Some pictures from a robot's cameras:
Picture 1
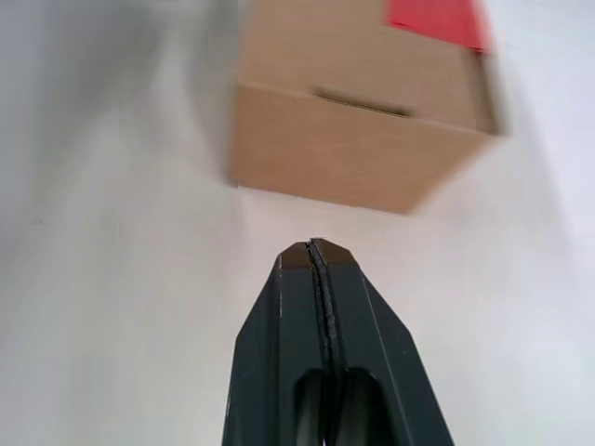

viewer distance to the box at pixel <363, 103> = 128 millimetres
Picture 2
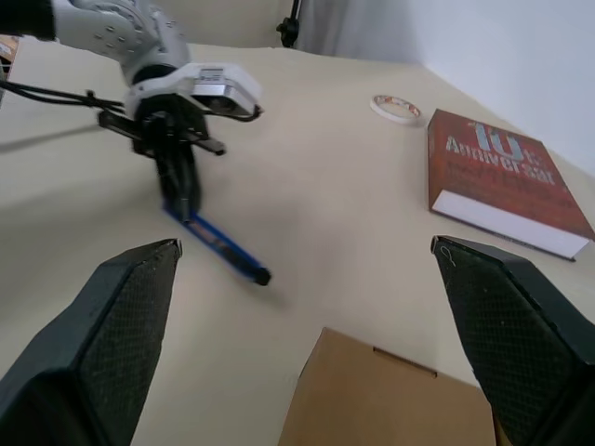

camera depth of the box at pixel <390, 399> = 174 millimetres
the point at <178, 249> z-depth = 102 millimetres
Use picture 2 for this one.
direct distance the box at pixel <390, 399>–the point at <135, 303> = 146 millimetres
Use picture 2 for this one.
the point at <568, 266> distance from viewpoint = 391 millimetres
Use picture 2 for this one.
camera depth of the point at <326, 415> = 162 millimetres
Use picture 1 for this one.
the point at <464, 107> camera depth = 138 millimetres
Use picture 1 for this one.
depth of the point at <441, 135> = 134 millimetres
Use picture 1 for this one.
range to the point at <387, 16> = 154 millimetres
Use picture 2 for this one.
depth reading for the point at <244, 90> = 289 millimetres
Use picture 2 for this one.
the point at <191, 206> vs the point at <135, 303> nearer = The point at <135, 303>
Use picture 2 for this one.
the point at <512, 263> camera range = 74 millimetres
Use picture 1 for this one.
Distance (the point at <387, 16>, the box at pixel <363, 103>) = 55 millimetres
